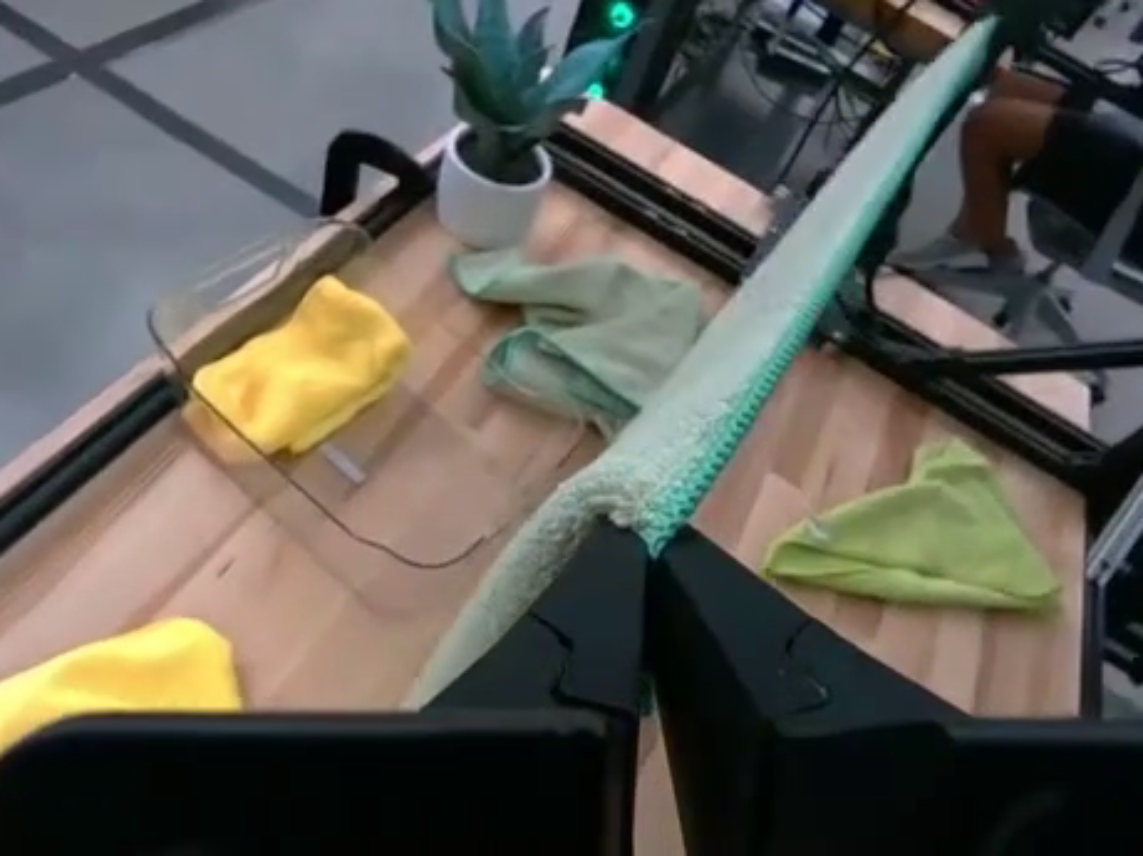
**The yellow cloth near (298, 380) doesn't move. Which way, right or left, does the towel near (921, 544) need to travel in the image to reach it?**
left

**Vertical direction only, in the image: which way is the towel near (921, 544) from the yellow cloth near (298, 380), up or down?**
down

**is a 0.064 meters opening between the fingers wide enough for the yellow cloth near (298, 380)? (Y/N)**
N

